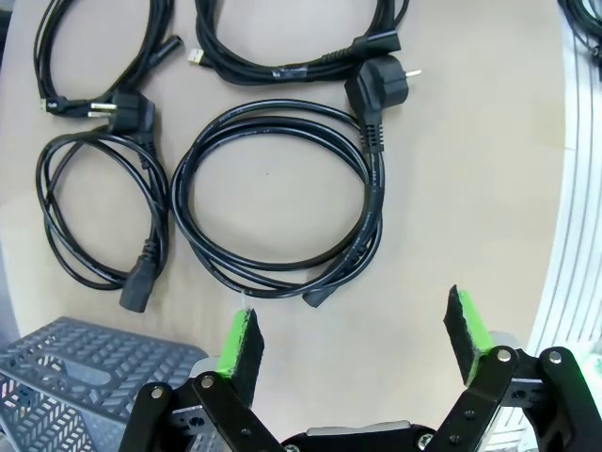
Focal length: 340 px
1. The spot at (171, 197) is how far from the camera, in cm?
Approximately 25.4 centimeters
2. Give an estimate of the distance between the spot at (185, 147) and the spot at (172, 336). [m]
Approximately 0.174 meters
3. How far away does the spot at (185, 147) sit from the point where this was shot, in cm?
Approximately 26.0 centimeters
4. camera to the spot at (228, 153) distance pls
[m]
Approximately 0.258 meters
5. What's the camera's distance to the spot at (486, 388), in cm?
Approximately 7.6 centimeters
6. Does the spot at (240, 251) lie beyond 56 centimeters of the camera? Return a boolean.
False
